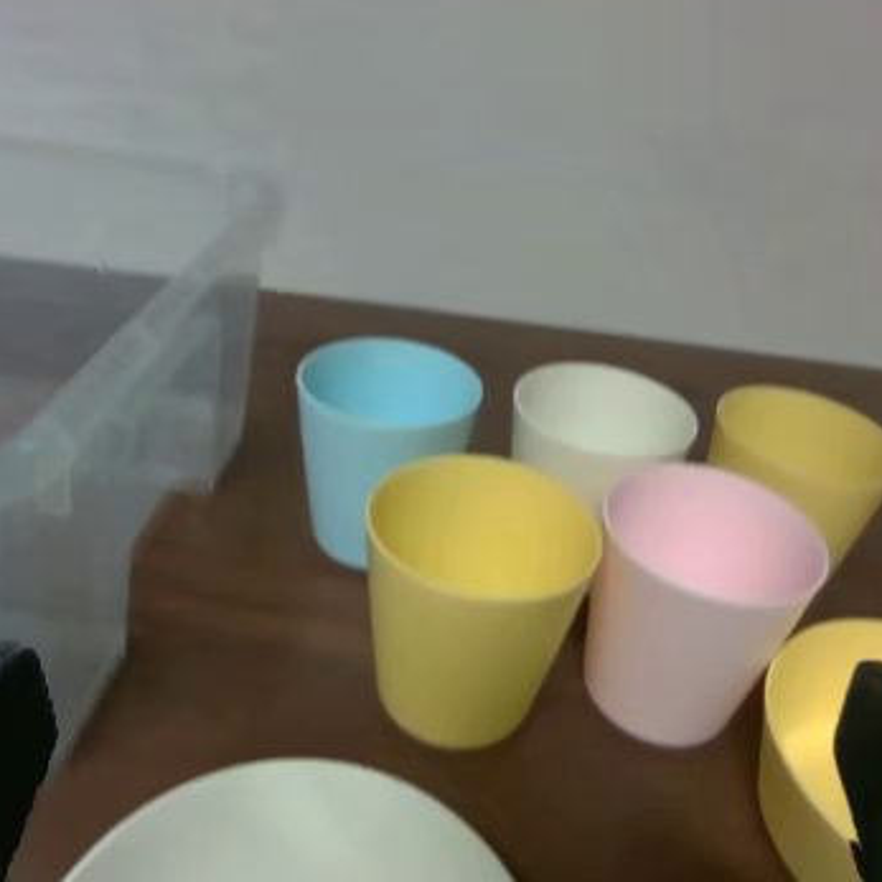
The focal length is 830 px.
For the fingers to line up with the light blue cup located at (392, 390), the hand should shift 19 millimeters left.
In the pointing direction, the distance still to close between the jaws and the yellow cup located at (481, 529) is 182 millimeters.
Along the tool axis, the light blue cup located at (392, 390) sits beyond the tool tip by 268 millimeters.
